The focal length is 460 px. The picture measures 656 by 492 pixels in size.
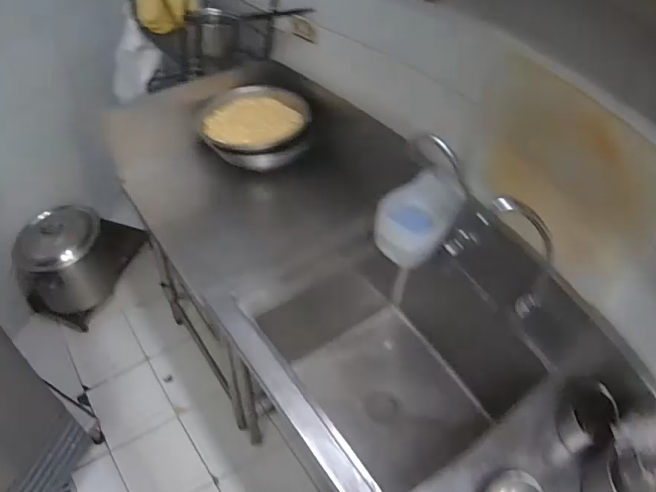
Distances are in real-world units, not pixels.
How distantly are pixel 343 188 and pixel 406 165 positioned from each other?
20.4 cm

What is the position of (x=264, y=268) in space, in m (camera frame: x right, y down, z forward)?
(-0.146, 0.052, 1.048)

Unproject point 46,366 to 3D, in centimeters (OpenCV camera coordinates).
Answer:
(-112.3, 45.2, 153.1)

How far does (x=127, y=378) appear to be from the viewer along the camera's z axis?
1.58m

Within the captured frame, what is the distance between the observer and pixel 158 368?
64.61 inches

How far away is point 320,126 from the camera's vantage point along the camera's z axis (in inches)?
51.73

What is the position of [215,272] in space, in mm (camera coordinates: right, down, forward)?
(-252, 59, 1008)

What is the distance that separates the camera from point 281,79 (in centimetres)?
136.0

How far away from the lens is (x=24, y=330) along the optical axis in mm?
1610

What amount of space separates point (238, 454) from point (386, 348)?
67.8 cm

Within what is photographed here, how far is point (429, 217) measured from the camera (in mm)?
983

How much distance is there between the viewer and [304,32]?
116.6 cm

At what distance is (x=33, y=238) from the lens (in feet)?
5.02

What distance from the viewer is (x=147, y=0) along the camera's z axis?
4.024ft

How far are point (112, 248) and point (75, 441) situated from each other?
2.939 feet

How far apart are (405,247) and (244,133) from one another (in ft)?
1.74
